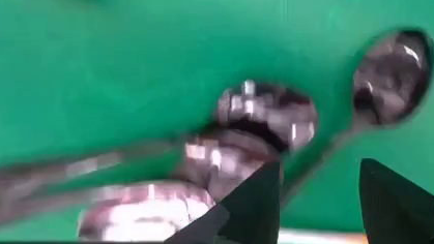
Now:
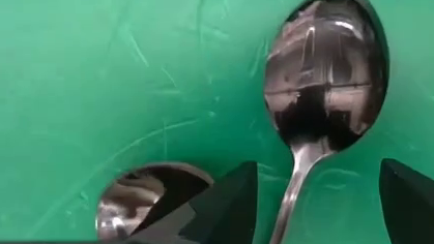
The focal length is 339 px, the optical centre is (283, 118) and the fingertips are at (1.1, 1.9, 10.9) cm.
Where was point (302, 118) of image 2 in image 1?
[367, 95]
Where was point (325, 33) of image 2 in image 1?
[398, 55]
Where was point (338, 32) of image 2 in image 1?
[406, 57]
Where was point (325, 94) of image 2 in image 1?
[383, 91]
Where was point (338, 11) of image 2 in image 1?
[412, 44]
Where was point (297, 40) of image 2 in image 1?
[382, 54]
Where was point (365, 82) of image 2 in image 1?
[406, 96]
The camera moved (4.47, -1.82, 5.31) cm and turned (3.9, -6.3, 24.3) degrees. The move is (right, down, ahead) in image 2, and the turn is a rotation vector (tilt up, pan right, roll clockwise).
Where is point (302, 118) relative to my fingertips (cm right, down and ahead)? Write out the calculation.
In image 1: (367, 95)
Lens distortion: small
Without the rotation = (367, 95) rotated by (-3.9, 6.3, -24.3) degrees = (393, 76)
Shift in x = 393 - 302 = 91 px
Pixels from centre = 393 - 283 = 110 px
Depth = (focal length * move right - pixels from centre * move ahead) / shift = (339 * 4.47 - 110 * 5.31) / 91 = (1515.33 - 584.1) / 91 = 931.23 / 91 = 10.2 cm
Right of the camera = (x - centre x) * depth / focal length = (302 - 283) * 10.2 / 339 = 0.6 cm
Down from the camera = (y - centre y) * depth / focal length = (118 - 118) * 10.2 / 339 = 0.0 cm
Offset = (right, down, depth) - fingertips = (0.6, 0.0, 10.2) - (1.1, 1.9, 10.9) = (-0.5, -1.9, -0.7) cm
Between the fingers? no
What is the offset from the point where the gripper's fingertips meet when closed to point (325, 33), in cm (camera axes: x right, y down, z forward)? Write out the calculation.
In image 1: (398, 55)
Lens distortion: small
Without the rotation = (398, 55) rotated by (-3.9, 6.3, -24.3) degrees = (405, 26)
Shift in x = 405 - 325 = 80 px
Pixels from centre = 405 - 283 = 122 px
Depth = (focal length * move right - pixels from centre * move ahead) / shift = (339 * 4.47 - 122 * 5.31) / 80 = (1515.33 - 647.82) / 80 = 867.51 / 80 = 10.8 cm
Right of the camera = (x - centre x) * depth / focal length = (325 - 283) * 10.8 / 339 = 1.3 cm
Down from the camera = (y - centre y) * depth / focal length = (33 - 118) * 10.8 / 339 = -2.7 cm
Offset = (right, down, depth) - fingertips = (1.3, -2.7, 10.8) - (1.1, 1.9, 10.9) = (0.2, -4.6, -0.1) cm
Between the fingers? no
